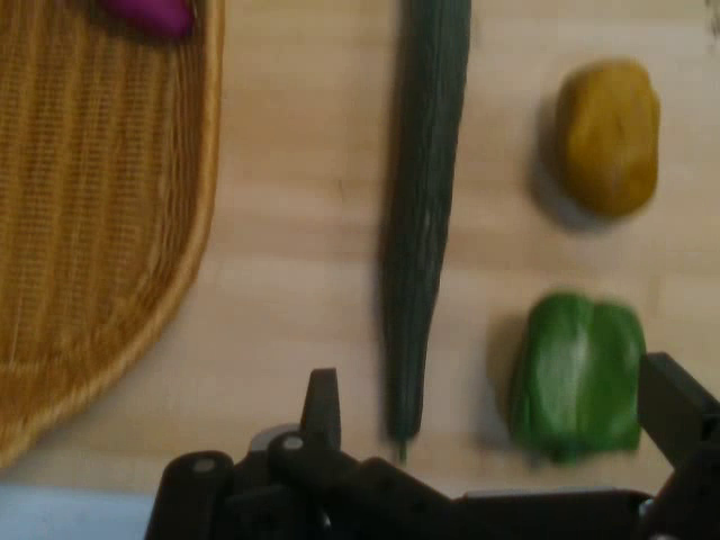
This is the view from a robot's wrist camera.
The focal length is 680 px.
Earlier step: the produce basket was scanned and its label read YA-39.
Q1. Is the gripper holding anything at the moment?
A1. No, it looks empty.

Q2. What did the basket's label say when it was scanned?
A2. YA-39

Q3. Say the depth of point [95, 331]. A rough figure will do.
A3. I'd say 404 mm.

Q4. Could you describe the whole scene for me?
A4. A black gripper is open above a light wooden surface. A long dark green cucumber, a green bell pepper and a lumpy yellowish-brown item that looks like a potato lie on the surface. On the left is a woven basket with something purple inside it.

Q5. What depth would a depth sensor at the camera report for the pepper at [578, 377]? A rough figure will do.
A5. Depth: 359 mm.

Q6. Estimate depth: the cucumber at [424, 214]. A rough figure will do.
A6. I'd say 395 mm.

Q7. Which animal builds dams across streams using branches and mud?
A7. The beaver.

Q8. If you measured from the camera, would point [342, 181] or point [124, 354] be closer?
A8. Point [124, 354].

